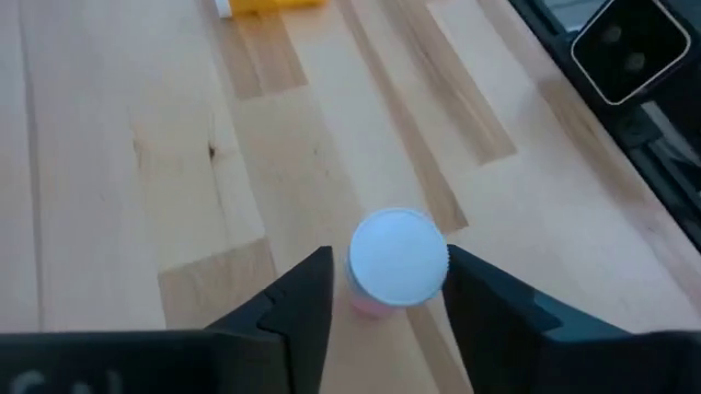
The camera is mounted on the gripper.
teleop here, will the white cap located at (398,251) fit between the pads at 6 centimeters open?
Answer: Yes.
